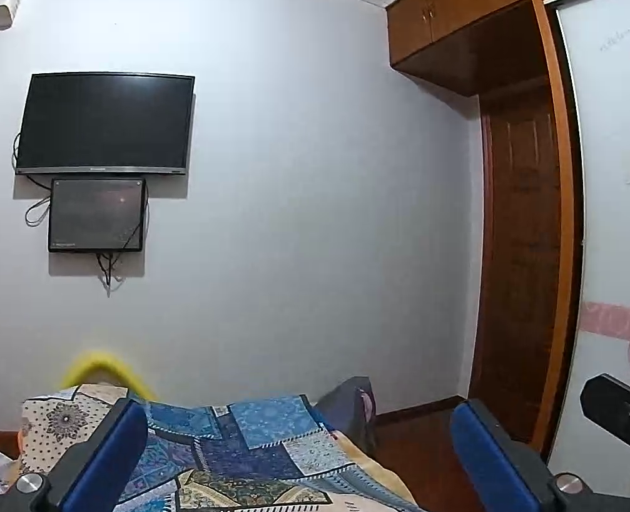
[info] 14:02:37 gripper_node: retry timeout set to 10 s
Prompt: i need the depth for the dark TV seen at (106, 124)
Response: roughly 1.30 metres

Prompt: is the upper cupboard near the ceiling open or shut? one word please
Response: shut

Prompt: Please tell me the depth of the wooden door seen at (518, 268) as seen from the camera.
Response: roughly 1.93 metres

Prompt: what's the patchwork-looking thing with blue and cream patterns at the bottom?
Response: it's a patterned cloth, like a bed cover.

Prompt: Can you tell if the smaller screen seen at (97, 215) is more than 0.76 metres away from the camera?
Response: yes

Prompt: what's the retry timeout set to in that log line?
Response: the retry timeout is set to 10 s.

Prompt: how far is the wooden door seen at (518, 268) from the spot at (152, 332) in real life
Response: roughly 1.88 metres

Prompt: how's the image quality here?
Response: a bit soft and grainy

